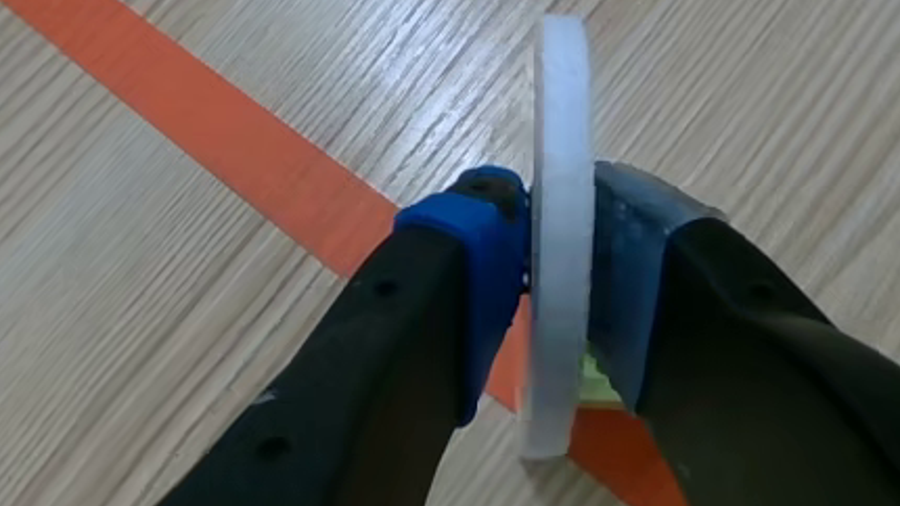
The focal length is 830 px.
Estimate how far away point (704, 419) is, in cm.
11.9
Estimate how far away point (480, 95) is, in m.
0.199
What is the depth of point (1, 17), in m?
0.230
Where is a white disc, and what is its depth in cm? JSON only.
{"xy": [564, 147], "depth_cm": 13.1}
